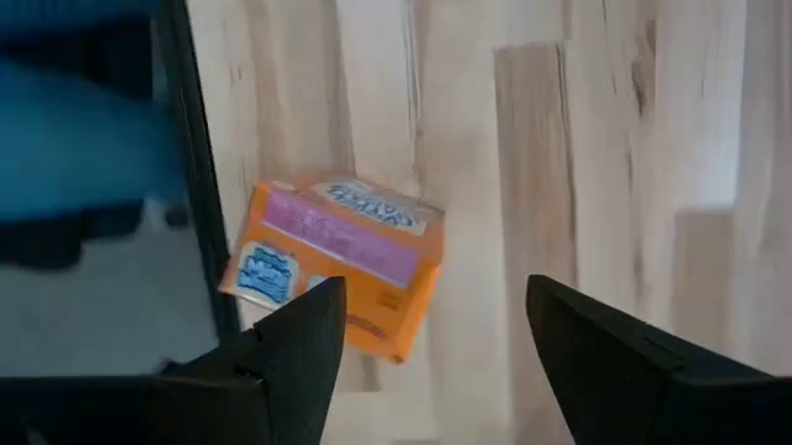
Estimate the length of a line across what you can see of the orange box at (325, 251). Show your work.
Physical size ~ 7.0 cm
Edges: (242, 222), (432, 290)
Size in the image = sqrt((432 - 242)**2 + (290 - 222)**2) = 202 px
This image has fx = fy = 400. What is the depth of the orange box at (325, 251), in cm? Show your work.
Distance from the camera = focal length * physical size / size in the image = 400 * 7.0 / 202 = 13.9 cm
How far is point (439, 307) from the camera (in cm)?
26.7
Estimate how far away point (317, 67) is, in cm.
24.7
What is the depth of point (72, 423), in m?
0.036
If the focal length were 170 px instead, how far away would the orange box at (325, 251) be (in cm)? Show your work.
Distance from the camera = focal length * physical size / size in the image = 170 * 7.0 / 202 = 5.9 cm
